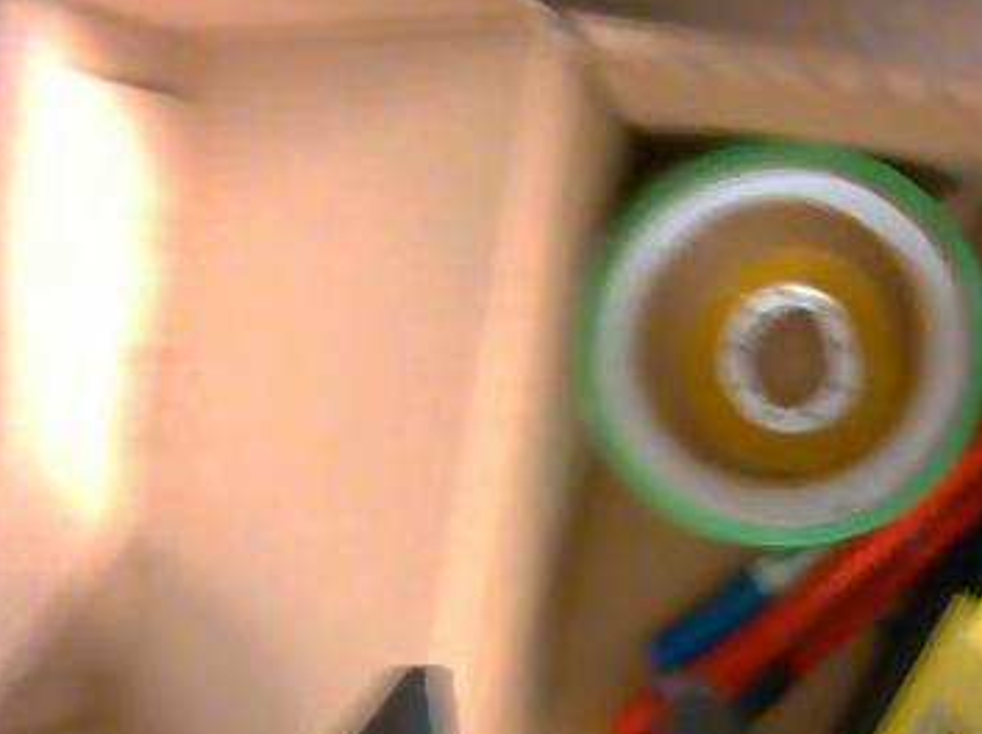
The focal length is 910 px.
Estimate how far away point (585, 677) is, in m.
0.266
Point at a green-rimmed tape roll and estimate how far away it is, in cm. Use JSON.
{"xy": [688, 229], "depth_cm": 22.3}
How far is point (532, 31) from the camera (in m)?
0.165
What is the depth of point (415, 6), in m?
0.178
